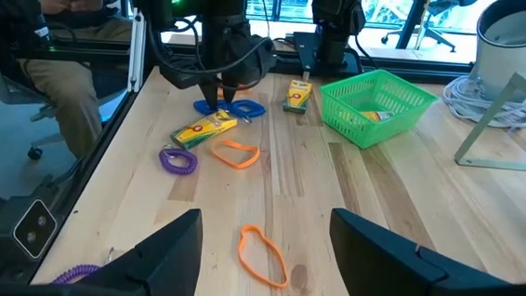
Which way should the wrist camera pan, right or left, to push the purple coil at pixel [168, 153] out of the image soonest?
right
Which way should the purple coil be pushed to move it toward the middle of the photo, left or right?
right
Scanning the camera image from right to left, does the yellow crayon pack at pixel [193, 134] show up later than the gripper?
yes
